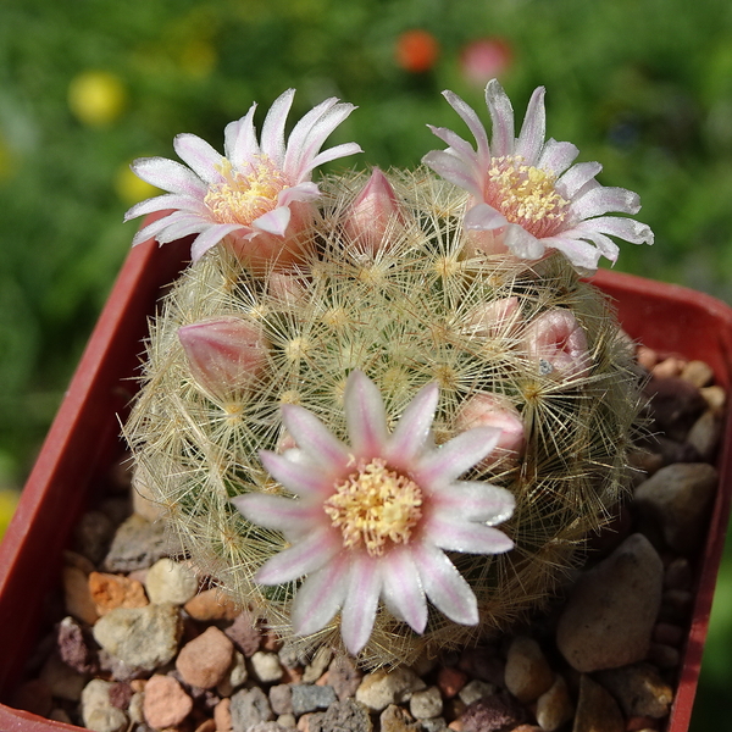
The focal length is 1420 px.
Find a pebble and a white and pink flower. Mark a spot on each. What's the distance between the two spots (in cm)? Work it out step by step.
Pebble: at (613, 609), depth ≈ 12.6 cm
White and pink flower: at (377, 515), depth ≈ 10.0 cm
Gap in the image plane ≈ 2.4 cm
Depth gap = 12.6 - 10.0 = 2.6 cm
Total distance = √(gap in the image plane² + depth gap²) = √(2.4² + 2.6²) = 3.5 cm
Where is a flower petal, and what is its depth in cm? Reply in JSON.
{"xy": [360, 602], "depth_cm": 9.8}
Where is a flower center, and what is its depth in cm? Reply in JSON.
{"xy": [375, 508], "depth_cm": 10.0}
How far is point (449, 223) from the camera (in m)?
0.116
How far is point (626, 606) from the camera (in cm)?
12.6
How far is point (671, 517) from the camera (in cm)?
13.5
